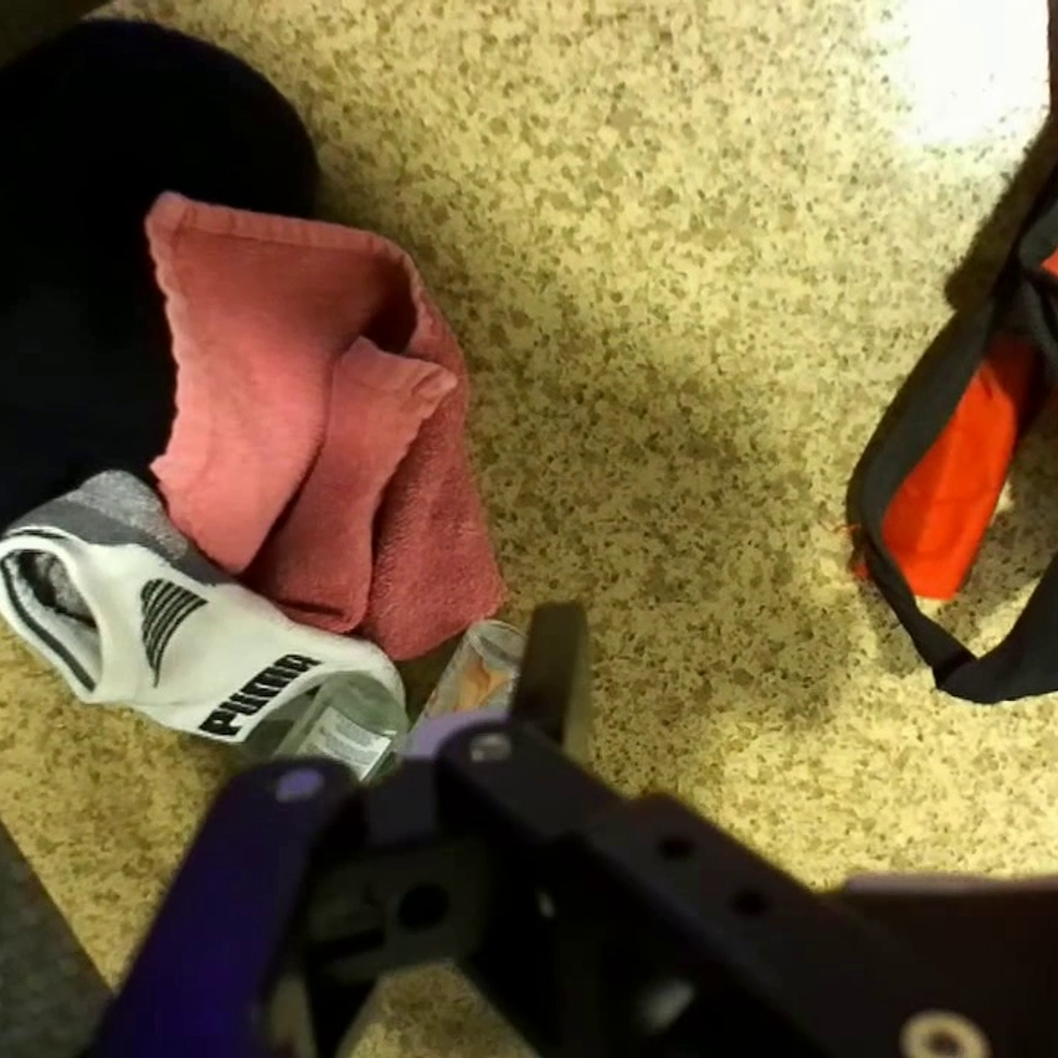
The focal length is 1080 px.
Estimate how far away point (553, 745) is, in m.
0.116
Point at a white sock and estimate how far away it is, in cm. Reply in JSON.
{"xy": [163, 641], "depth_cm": 37.7}
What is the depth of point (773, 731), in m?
0.455
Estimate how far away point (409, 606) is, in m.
0.426
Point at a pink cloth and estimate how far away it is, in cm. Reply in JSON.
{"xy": [313, 472], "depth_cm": 39.8}
